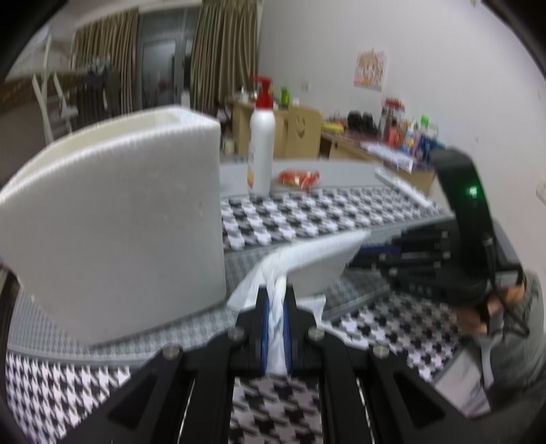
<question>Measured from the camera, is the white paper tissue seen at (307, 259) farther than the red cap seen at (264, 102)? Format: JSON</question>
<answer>{"value": false}</answer>
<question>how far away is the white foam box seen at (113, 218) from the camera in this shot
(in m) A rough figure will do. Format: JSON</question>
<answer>{"value_m": 0.09}</answer>
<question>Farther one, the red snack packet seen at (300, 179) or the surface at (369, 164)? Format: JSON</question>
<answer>{"value": "surface at (369, 164)"}</answer>
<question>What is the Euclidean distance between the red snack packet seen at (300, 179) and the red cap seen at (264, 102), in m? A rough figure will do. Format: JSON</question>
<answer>{"value_m": 0.16}</answer>
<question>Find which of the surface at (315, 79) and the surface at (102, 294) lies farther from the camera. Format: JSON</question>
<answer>{"value": "surface at (315, 79)"}</answer>
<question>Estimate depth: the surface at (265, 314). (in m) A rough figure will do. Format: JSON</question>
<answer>{"value_m": 0.09}</answer>
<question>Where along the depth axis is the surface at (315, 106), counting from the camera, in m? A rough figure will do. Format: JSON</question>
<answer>{"value_m": 1.77}</answer>
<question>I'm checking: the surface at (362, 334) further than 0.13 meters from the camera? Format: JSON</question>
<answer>{"value": true}</answer>
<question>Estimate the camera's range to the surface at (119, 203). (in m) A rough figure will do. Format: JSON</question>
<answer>{"value_m": 0.09}</answer>
